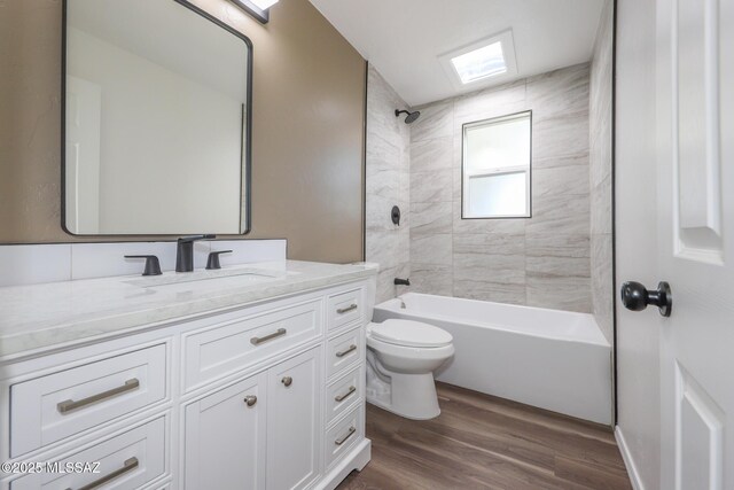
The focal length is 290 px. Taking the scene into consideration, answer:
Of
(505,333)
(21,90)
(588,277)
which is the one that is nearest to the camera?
(21,90)

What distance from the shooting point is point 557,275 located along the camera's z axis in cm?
240

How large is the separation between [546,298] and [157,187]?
274cm

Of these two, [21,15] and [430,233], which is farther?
[430,233]

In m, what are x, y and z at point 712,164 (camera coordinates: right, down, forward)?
(0.50, -0.12, 0.42)

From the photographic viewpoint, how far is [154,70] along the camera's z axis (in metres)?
1.14

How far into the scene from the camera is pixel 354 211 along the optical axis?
2.25 metres

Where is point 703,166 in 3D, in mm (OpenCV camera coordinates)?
(509, -118, 440)

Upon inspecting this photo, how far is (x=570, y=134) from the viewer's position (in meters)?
2.36

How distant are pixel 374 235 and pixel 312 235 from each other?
777 millimetres

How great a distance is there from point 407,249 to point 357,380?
1929 millimetres

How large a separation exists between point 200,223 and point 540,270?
2.52 metres

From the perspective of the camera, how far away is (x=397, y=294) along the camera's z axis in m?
2.89

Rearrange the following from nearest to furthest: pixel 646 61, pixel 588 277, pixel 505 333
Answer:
1. pixel 646 61
2. pixel 505 333
3. pixel 588 277

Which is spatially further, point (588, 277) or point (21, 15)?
point (588, 277)

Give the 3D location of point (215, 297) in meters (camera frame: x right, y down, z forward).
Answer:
(-0.38, 0.13, 0.73)

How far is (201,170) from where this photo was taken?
1.29m

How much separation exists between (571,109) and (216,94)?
8.51ft

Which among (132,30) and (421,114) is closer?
(132,30)

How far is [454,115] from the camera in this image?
2.85 m

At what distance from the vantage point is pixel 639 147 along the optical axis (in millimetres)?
1156

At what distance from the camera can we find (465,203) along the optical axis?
283 centimetres

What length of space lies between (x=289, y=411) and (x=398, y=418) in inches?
40.4
